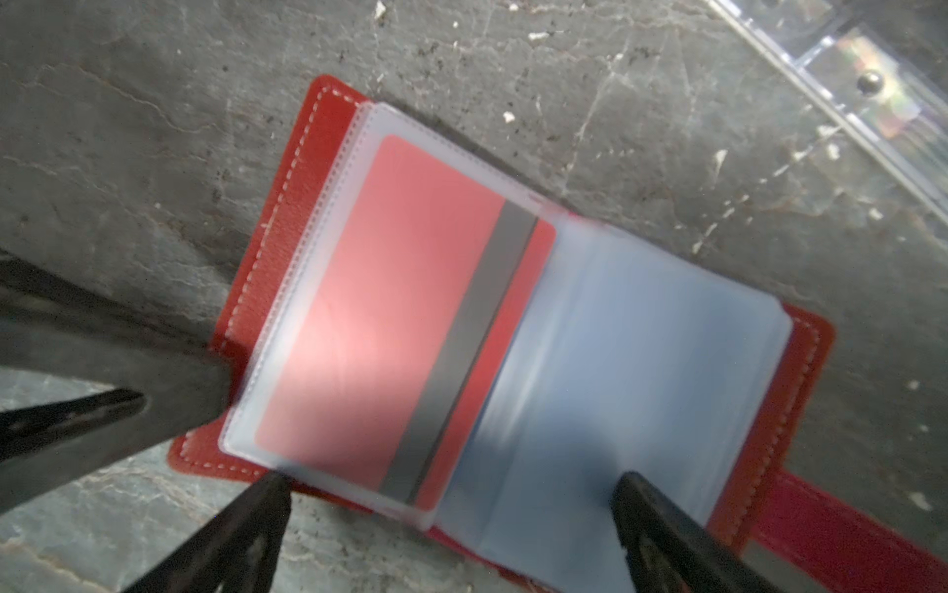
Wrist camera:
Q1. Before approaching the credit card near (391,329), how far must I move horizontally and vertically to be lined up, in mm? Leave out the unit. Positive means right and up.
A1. (-16, 40)

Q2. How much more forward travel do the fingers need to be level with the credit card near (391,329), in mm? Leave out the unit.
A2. 15

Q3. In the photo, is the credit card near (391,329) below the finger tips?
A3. no

